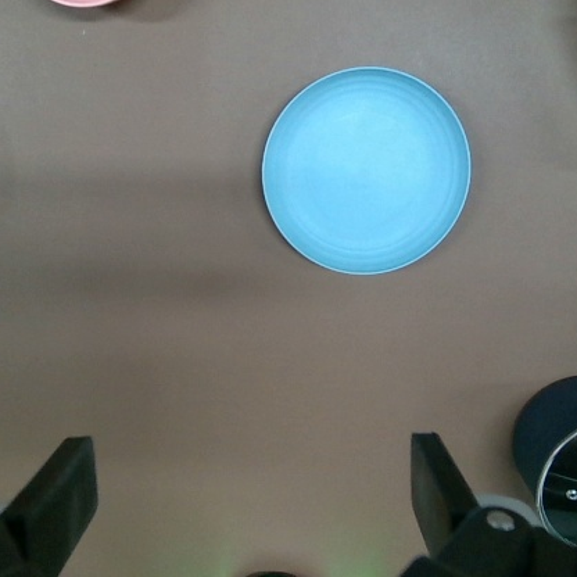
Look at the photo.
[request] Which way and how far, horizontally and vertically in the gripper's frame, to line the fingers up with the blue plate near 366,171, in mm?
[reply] 91 mm to the right, then 91 mm up
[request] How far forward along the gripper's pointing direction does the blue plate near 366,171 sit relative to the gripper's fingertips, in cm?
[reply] 38.6 cm
